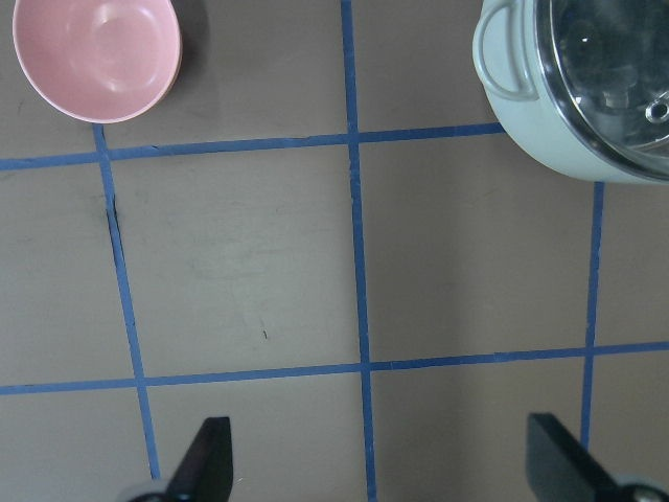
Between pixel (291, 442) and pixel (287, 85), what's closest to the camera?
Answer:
pixel (287, 85)
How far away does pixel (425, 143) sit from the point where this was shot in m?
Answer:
0.462m
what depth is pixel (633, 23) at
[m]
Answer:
0.403m
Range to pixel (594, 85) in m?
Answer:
0.413m
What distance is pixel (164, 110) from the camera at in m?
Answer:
0.452m
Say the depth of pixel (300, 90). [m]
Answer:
0.450m
